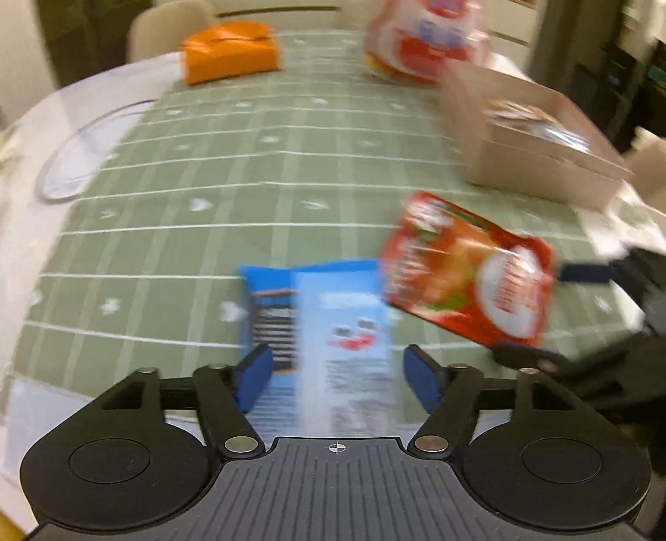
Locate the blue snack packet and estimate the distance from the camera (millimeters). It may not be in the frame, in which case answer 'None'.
x=326, y=328, 194 millimetres
